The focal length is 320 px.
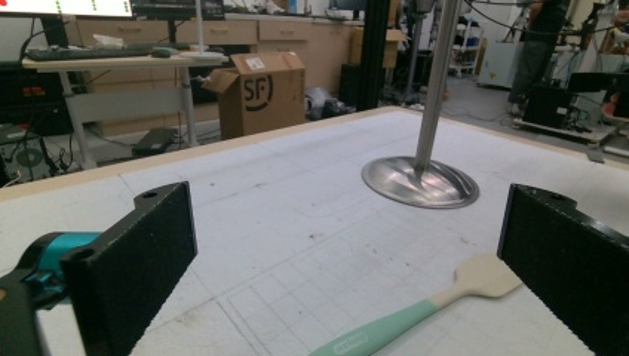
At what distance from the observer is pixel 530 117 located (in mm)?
3021

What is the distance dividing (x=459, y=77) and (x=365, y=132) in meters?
5.892

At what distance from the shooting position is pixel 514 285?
25.4 centimetres

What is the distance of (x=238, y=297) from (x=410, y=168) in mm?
298

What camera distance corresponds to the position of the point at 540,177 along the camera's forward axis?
0.461m

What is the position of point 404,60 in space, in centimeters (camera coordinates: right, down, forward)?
(115.6, -148.3, 405.5)

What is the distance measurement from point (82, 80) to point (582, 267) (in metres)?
2.573

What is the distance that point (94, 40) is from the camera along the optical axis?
1916 millimetres

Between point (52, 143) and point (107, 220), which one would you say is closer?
point (107, 220)

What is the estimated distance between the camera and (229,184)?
1.270 feet

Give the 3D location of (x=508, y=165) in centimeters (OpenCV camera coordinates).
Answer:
(30.6, -1.8, 50.0)

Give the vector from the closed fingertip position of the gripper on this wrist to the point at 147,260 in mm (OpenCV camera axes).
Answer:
(-44, 10, -48)

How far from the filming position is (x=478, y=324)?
0.722 feet

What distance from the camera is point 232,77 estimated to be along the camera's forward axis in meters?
1.800

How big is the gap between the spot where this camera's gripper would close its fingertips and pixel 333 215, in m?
0.224

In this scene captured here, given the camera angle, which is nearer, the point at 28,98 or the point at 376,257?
the point at 376,257

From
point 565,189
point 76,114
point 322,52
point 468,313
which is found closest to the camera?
point 468,313

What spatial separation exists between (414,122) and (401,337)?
57.6 cm

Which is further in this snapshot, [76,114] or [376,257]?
[76,114]

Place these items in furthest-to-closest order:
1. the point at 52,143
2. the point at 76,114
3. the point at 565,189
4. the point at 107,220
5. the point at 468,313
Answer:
the point at 52,143 > the point at 76,114 > the point at 565,189 > the point at 107,220 > the point at 468,313

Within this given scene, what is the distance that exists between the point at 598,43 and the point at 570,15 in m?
0.467

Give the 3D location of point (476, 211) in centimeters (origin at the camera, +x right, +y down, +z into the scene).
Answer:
(18.5, 3.9, 36.0)

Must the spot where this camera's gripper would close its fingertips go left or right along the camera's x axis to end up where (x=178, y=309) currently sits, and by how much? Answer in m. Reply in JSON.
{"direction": "left", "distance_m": 0.100}

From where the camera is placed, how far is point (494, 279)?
258mm

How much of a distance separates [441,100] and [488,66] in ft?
18.896

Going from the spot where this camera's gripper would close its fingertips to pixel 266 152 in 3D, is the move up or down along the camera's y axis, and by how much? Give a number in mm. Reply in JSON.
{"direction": "up", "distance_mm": 46}

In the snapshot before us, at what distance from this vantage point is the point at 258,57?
1963 millimetres
